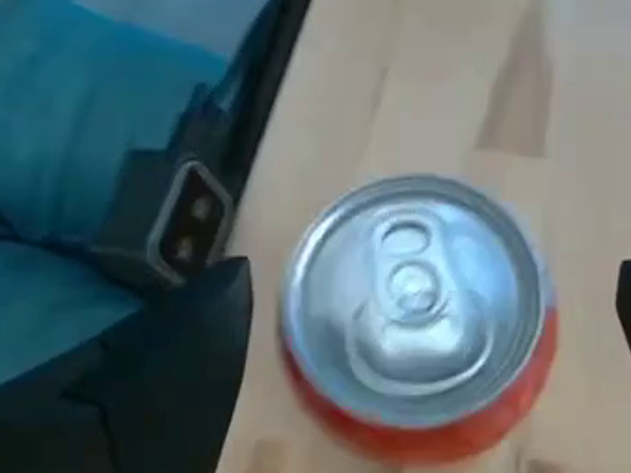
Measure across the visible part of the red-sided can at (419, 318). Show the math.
Physical size ~ 5.9 cm
Opposite edges: (321, 417), (514, 224)
Size in the image = sqrt((514 - 321)**2 + (417 - 224)**2) = 273 px
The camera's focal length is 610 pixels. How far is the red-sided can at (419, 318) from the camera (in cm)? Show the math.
Distance from the camera = focal length * physical size / size in the image = 610 * 5.9 / 273 = 13.2 cm
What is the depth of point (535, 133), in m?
0.284
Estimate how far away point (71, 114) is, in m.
0.456
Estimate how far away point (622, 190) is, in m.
0.267
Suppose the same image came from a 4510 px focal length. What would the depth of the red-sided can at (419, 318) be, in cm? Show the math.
Distance from the camera = focal length * physical size / size in the image = 4510 * 5.9 / 273 = 97.5 cm
